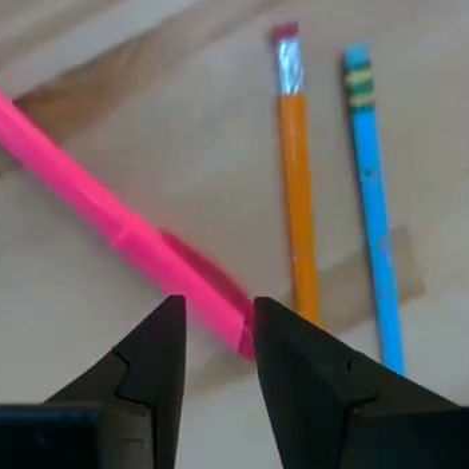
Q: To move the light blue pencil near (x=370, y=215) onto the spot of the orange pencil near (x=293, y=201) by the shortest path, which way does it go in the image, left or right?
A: Left.
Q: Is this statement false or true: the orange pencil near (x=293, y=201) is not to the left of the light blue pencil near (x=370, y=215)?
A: False.
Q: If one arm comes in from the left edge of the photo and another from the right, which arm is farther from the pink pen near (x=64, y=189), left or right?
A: Right.
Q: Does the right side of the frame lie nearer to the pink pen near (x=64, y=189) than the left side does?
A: No.
